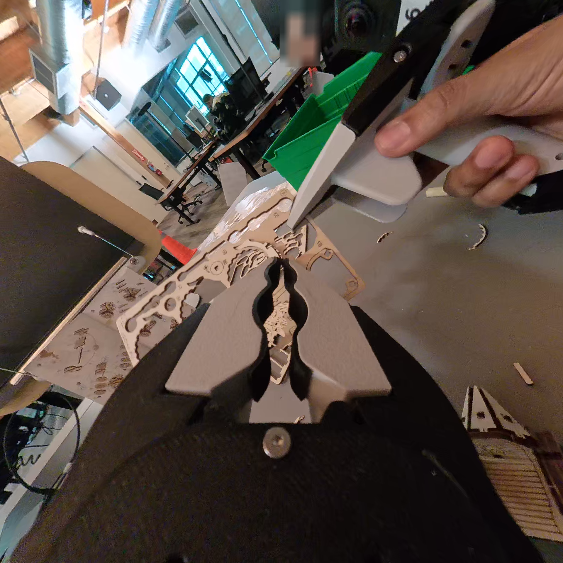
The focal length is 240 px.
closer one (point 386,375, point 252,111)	point 386,375
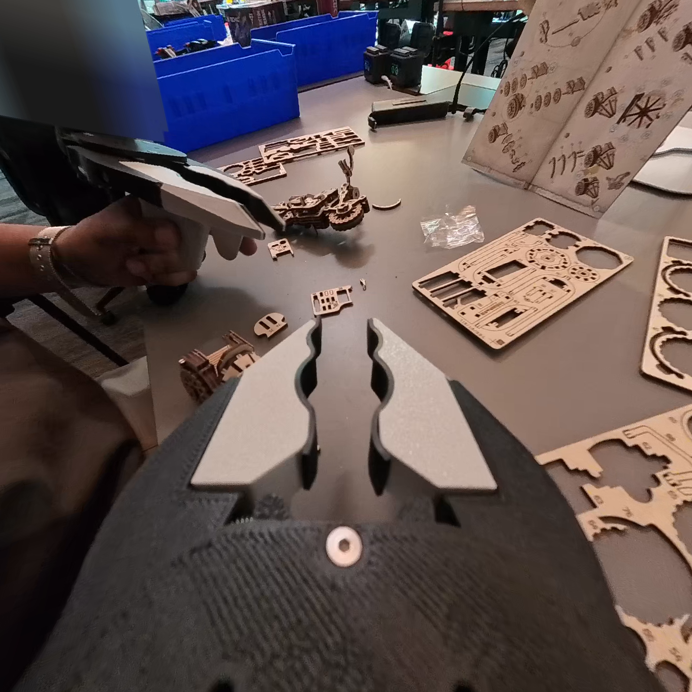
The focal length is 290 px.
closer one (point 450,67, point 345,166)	point 345,166
